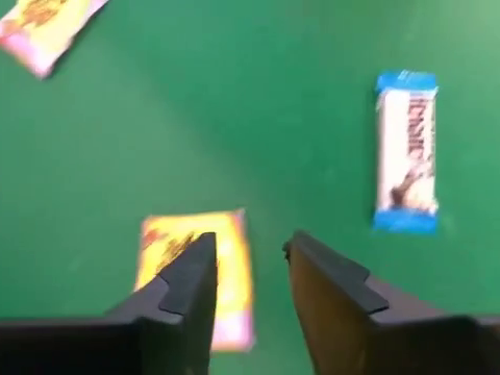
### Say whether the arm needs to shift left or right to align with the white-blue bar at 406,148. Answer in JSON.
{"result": "right"}

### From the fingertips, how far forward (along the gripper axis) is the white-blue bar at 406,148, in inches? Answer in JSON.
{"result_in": 3.8}

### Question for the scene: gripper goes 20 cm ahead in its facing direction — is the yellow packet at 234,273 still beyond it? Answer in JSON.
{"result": false}

